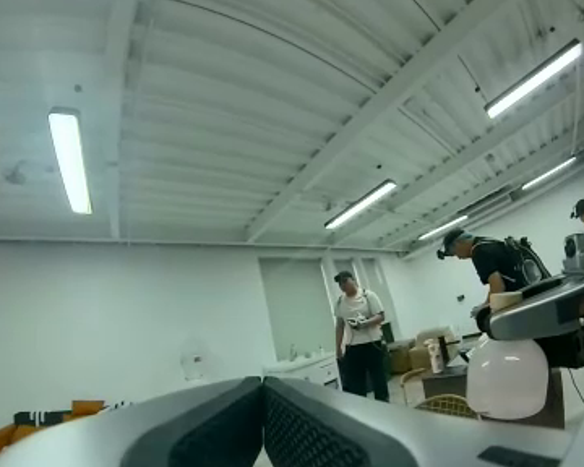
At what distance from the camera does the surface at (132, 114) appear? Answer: 1.57 m
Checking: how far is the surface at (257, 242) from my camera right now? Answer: 3.99 m
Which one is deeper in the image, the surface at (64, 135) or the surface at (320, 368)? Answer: the surface at (320, 368)
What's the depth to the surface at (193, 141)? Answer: 2.04 m
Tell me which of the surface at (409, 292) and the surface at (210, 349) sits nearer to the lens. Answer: the surface at (210, 349)
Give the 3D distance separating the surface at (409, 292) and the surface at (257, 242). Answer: 4.23 m
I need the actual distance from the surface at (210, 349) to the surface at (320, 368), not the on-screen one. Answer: 1.61 m
